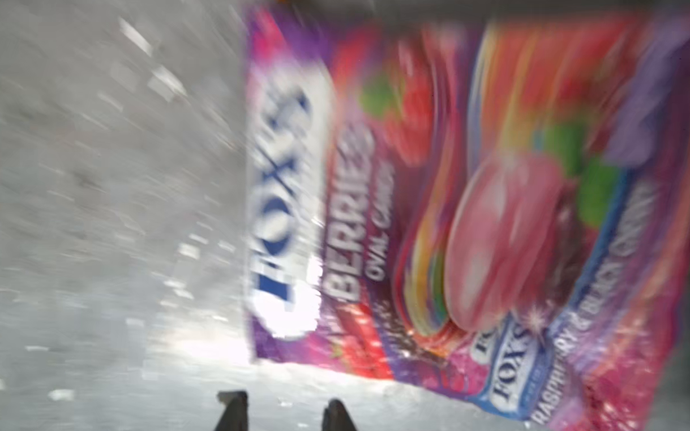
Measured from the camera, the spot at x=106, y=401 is 19 cm away.
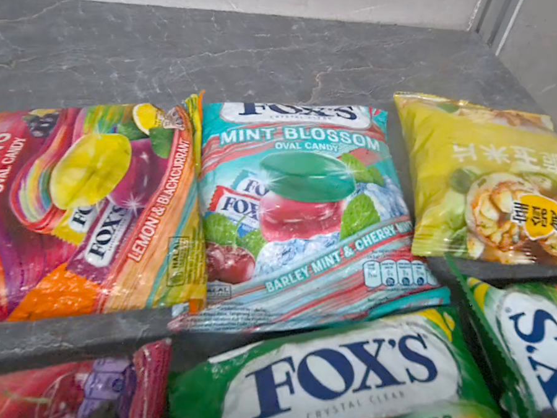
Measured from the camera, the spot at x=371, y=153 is 24 cm away.
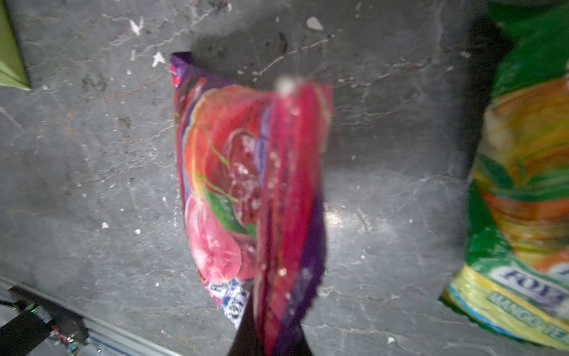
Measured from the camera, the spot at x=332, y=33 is 11 cm away.
